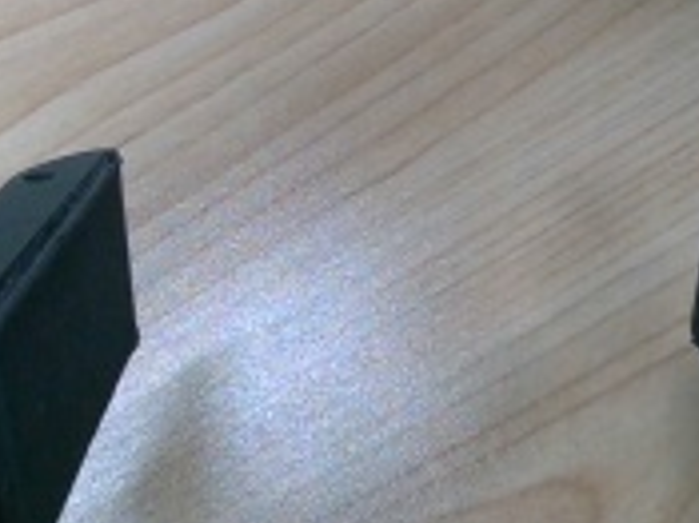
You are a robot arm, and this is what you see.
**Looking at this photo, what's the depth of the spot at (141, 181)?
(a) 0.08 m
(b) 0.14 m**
(b) 0.14 m

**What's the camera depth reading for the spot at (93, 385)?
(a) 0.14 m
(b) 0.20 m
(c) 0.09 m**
(c) 0.09 m

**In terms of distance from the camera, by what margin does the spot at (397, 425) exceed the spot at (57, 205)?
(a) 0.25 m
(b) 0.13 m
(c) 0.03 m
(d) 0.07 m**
(c) 0.03 m

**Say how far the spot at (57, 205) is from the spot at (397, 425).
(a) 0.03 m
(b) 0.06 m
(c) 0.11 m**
(b) 0.06 m

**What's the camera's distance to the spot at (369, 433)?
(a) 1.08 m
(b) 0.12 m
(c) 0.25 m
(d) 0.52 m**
(b) 0.12 m

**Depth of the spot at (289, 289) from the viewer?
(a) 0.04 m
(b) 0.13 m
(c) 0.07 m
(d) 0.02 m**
(b) 0.13 m

